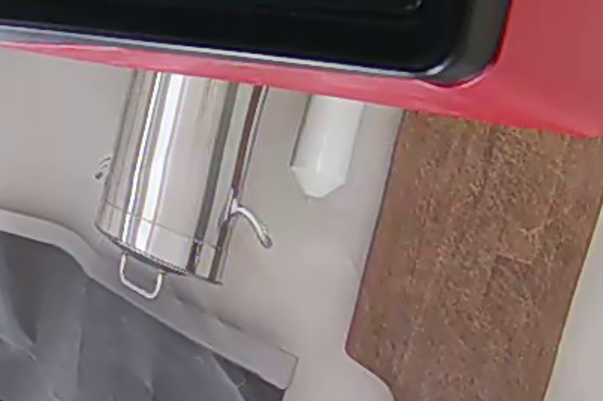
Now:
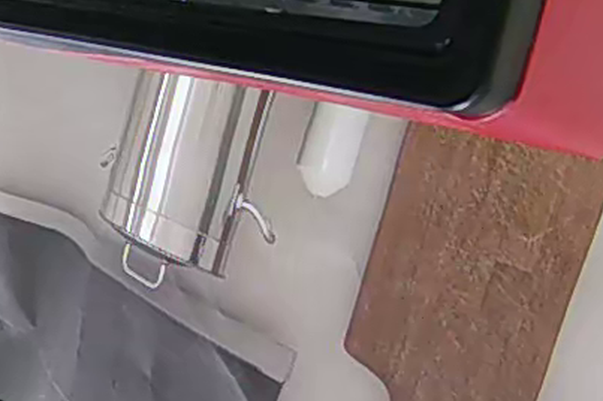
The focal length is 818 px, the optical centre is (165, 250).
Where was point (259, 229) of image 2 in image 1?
[255, 234]
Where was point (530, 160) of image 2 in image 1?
[526, 150]
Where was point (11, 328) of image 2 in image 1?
[11, 346]
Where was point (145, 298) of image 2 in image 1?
[144, 309]
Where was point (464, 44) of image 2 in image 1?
[435, 9]
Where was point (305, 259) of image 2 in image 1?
[302, 262]
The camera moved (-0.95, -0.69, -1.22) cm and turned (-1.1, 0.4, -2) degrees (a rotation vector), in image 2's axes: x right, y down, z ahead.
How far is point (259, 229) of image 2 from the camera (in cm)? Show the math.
Match in image 1: (255, 234)
Lens distortion: small
With the camera's turn undone = (255, 234) rotated by (1.1, -0.4, 2) degrees = (250, 221)
Shift in x = 250 - 259 = -9 px, too small to triangulate
Estimated depth ~ 67.8 cm
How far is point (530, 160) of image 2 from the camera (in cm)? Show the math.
Match in image 1: (526, 150)
Lens distortion: small
With the camera's turn undone = (526, 150) rotated by (1.1, -0.4, 2) degrees = (524, 147)
Shift in y = 147 - 160 = -13 px
Pixels from centre = 147 - 250 = -103 px
Depth = (focal length * move down - pixels from centre * move ahead) / shift = (818 * (-0.69) - (-103) * (-1.22)) / (-13) = (-564.42 - 125.66) / (-13) = -690.08 / (-13) = 53.1 cm
